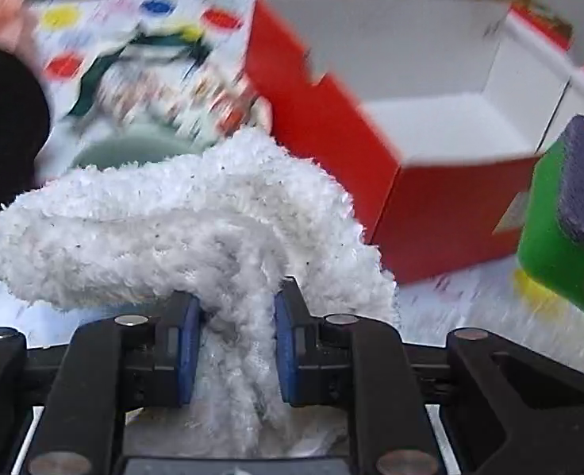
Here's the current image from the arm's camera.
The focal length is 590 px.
Which one is closer up, the spot at pixel [90, 18] or the spot at pixel [86, 283]? Answer in a sentence. -> From the camera's viewpoint, the closer of the spot at pixel [90, 18] and the spot at pixel [86, 283] is the spot at pixel [86, 283].
The spot at pixel [342, 336] vs the spot at pixel [300, 465], which is nearer the lens? Answer in a sentence. -> In this photo, of the spot at pixel [342, 336] and the spot at pixel [300, 465], the one closer to the camera is the spot at pixel [300, 465].
Let me check the distance from the spot at pixel [342, 336] to the spot at pixel [186, 289]. Roughly is fine. Answer in a sentence. -> The 3D distance between the spot at pixel [342, 336] and the spot at pixel [186, 289] comes to 0.05 meters.
I want to know how far the spot at pixel [527, 30] is from the camera. Roughly is fine. Answer in a sentence. -> Seen from the camera, the spot at pixel [527, 30] lies at a depth of 0.52 meters.
